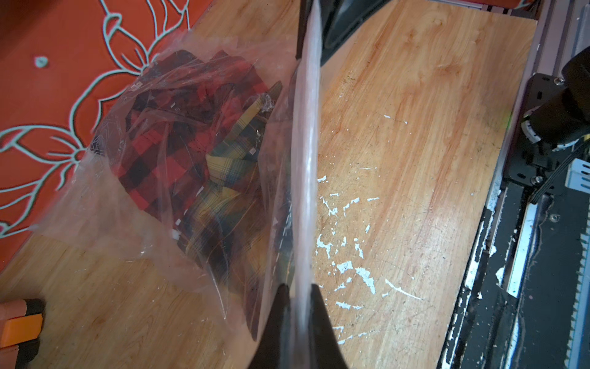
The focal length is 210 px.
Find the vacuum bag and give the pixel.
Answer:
(96,207)

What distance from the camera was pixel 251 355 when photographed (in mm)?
294

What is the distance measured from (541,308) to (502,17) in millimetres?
475

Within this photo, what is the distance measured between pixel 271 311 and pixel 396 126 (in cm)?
36.6

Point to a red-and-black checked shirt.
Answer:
(153,160)

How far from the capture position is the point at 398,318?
0.927 ft

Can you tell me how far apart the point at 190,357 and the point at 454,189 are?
1.522ft

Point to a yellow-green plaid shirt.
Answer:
(229, 166)

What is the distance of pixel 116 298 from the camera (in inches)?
13.66

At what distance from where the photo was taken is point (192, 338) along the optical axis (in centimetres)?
31.3

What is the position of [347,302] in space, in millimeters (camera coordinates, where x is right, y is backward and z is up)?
(71, -297, -166)

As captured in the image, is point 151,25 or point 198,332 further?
point 151,25

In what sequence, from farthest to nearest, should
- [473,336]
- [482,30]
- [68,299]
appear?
[482,30] > [68,299] > [473,336]

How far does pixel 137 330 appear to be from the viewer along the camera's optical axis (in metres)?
0.327

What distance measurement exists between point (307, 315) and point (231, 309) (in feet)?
0.957

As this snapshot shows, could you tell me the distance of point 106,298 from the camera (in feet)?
1.147

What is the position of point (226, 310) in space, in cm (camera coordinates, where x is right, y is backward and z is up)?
(-10.8, -31.3, -18.7)

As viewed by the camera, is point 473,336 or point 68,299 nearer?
point 473,336

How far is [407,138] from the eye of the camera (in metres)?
0.354

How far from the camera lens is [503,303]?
27.1cm
